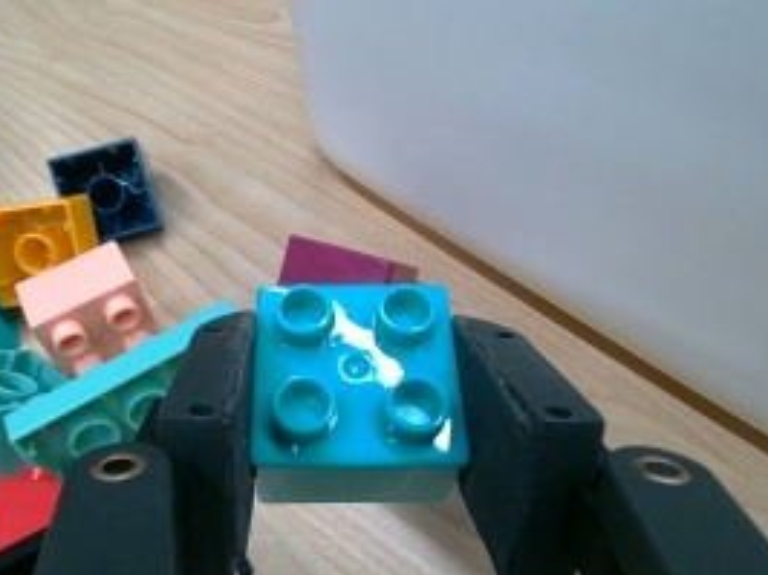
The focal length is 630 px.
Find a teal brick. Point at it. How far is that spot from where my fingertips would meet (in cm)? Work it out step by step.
Where the fingertips would meet: pixel (350, 394), depth ≈ 11.2 cm
Teal brick: pixel (350, 391), depth ≈ 10.1 cm
Ahead = object depth - fingertip depth = 10.1 - 11.2 = -1.1 cm
Right of the fingertips ≈ -0.1 cm
Down from the fingertips ≈ -0.1 cm
Straight-line distance = √(ahead² + right² + down²) = √((-1.1)² + (-0.1)² + (-0.1)²) = 1.1 cm
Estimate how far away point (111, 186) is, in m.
0.226
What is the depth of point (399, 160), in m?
0.192
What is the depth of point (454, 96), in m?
0.157
